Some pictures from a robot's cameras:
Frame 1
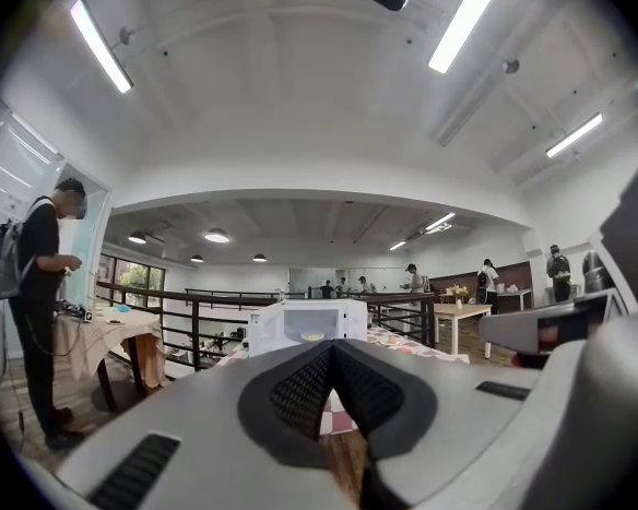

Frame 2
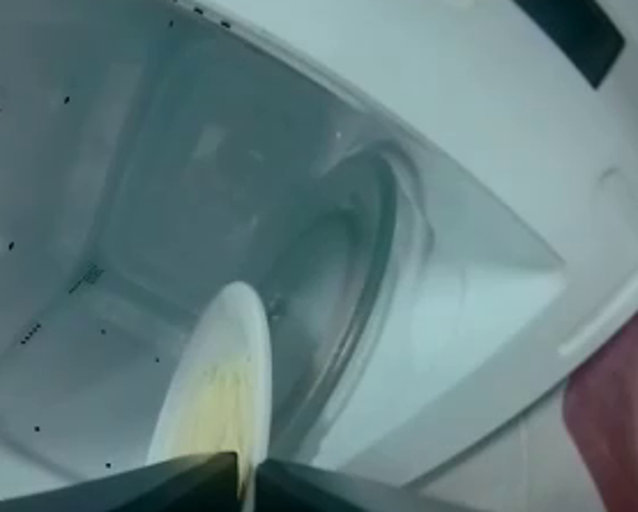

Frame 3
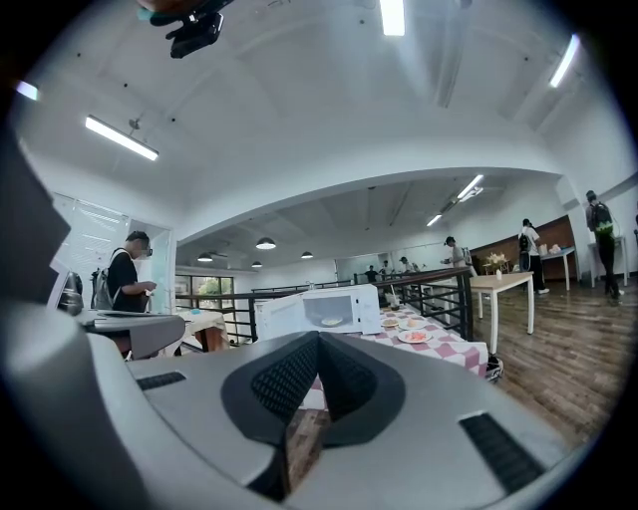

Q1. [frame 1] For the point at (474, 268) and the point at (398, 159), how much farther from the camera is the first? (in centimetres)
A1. 172 cm

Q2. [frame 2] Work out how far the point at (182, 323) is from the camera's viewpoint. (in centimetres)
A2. 36 cm

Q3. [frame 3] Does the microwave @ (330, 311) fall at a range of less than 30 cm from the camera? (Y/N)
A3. N

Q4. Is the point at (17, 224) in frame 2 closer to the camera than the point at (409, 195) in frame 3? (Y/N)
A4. Y

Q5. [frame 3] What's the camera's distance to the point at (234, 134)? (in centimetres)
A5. 174 cm

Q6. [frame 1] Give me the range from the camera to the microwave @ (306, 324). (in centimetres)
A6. 83 cm

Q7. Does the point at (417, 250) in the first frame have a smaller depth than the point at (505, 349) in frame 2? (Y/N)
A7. N

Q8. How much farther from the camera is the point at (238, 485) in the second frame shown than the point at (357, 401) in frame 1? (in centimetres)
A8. 2 cm

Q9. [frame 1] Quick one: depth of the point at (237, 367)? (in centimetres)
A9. 6 cm

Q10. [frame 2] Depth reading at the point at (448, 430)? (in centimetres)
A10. 8 cm

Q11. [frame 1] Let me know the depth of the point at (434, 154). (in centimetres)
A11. 185 cm

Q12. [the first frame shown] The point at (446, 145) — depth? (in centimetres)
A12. 187 cm

